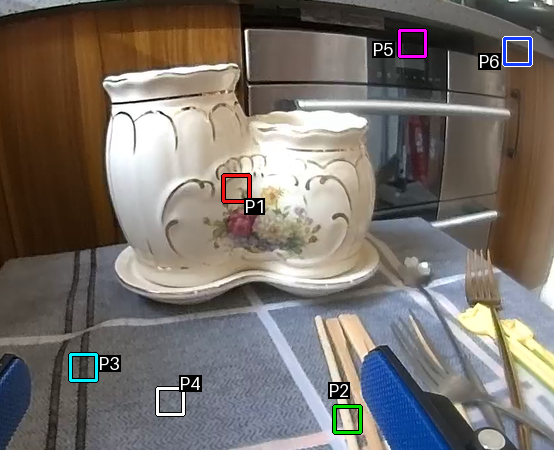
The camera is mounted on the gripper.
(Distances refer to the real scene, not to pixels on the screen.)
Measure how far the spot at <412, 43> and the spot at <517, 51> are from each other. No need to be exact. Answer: Straight line: 34 centimetres.
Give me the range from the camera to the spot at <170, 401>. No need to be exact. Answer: Roughly 19 centimetres.
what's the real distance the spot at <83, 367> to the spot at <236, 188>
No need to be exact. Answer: Somewhere around 14 centimetres.
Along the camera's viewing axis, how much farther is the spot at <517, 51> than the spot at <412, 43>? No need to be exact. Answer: The spot at <517, 51> is farther by 11 centimetres.
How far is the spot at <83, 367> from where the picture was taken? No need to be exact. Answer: It's about 20 centimetres away.
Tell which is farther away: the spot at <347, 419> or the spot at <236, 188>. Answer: My answer is the spot at <236, 188>.
